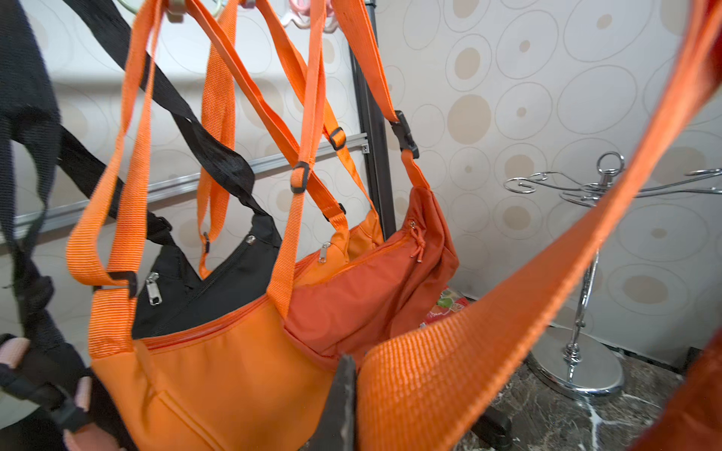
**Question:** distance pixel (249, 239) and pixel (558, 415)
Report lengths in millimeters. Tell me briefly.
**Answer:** About 541 mm apart.

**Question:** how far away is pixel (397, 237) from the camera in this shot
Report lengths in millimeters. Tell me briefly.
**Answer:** That's 399 mm.

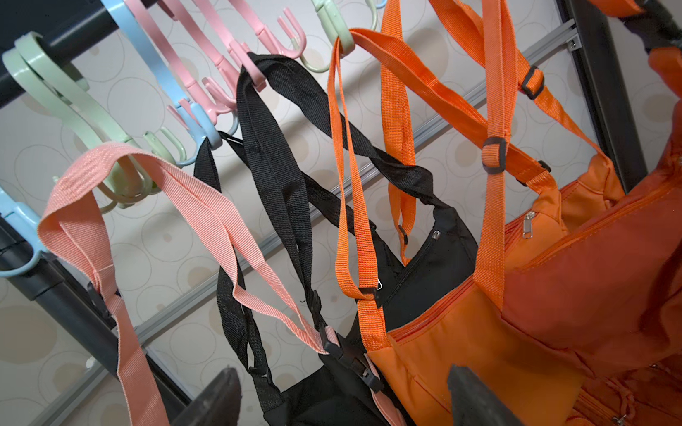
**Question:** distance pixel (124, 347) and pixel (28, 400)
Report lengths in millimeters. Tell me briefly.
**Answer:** About 440 mm apart.

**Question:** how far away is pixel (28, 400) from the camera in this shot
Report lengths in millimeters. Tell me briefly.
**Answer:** That's 443 mm.

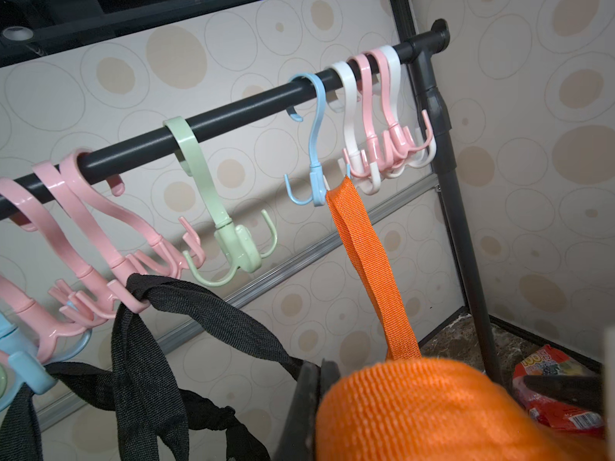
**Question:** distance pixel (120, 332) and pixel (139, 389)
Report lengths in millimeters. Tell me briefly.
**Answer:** About 43 mm apart.

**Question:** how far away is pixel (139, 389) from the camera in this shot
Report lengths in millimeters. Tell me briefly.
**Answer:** That's 201 mm.

